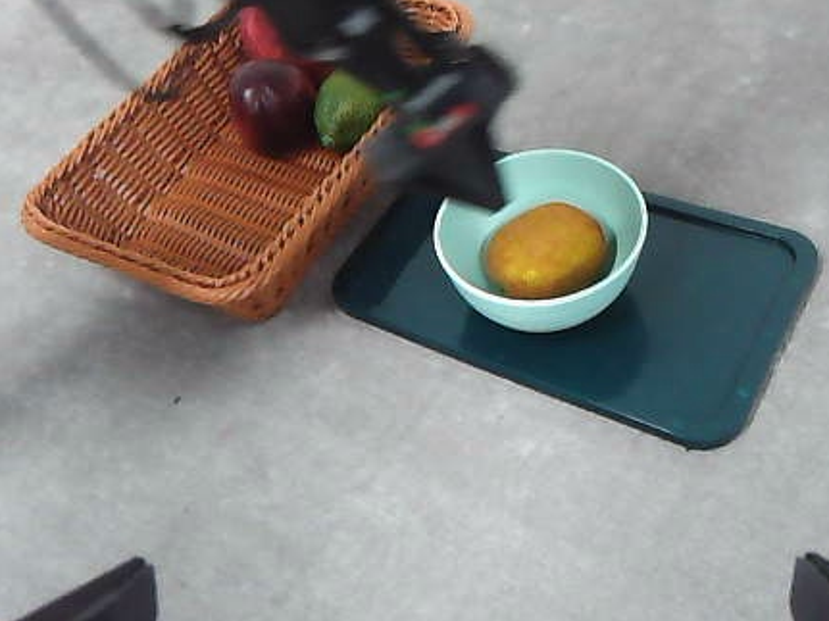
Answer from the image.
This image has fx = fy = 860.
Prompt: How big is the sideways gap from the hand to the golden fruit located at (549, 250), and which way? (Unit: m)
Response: 0.043 m to the right

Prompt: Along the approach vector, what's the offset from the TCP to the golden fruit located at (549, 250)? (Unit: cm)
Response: 37.5 cm

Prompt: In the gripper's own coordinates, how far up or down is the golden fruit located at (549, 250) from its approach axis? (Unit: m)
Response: 0.038 m down

